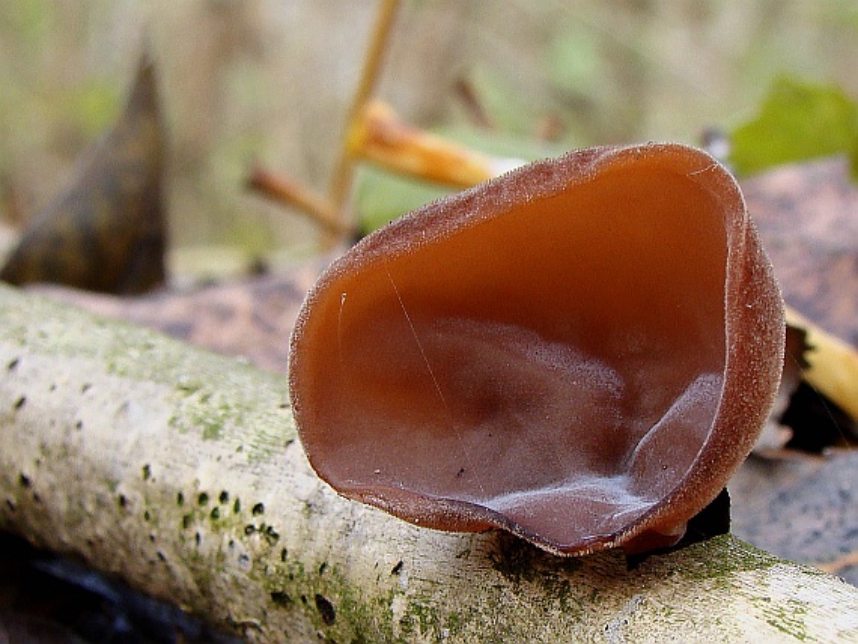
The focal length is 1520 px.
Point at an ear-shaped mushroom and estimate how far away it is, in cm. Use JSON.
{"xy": [547, 352], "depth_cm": 12.8}
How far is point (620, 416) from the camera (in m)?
0.125
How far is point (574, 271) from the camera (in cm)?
12.5
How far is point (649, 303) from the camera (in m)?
0.124
